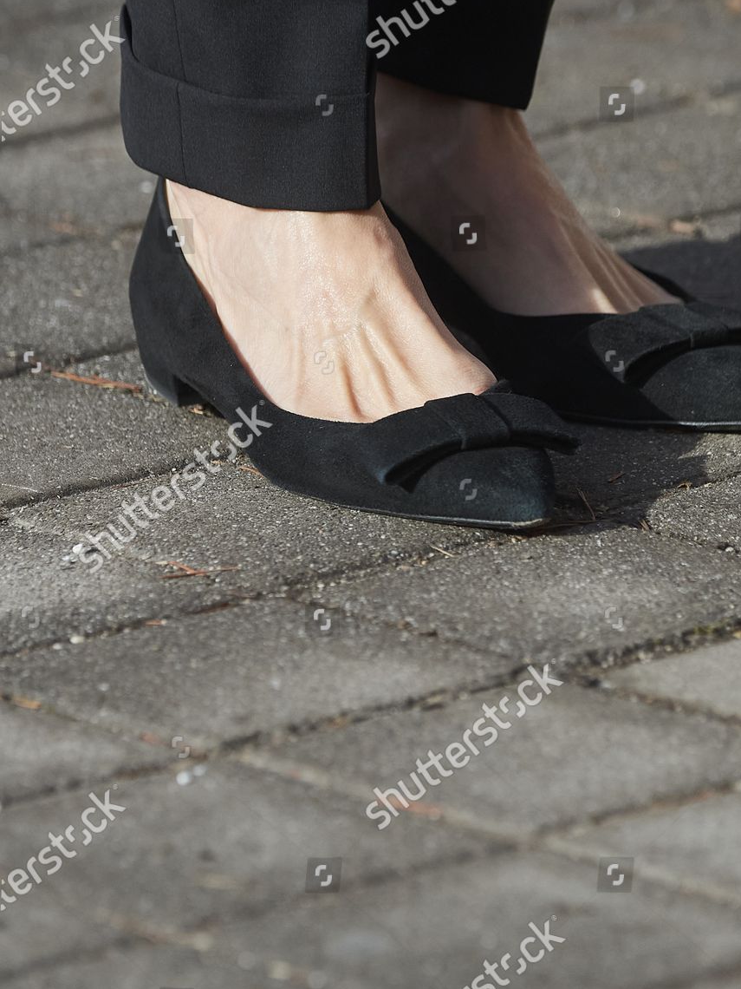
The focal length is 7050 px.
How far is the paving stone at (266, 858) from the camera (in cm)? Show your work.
Opposite edges: (3, 931), (474, 840)
Actual size ≈ 19.5 cm
Size in the image = √((474 - 3)² + (931 - 840)²) = 480 px
Depth = focal length × actual size / size in the image = 7050 × 19.5 / 480 = 286.4 cm
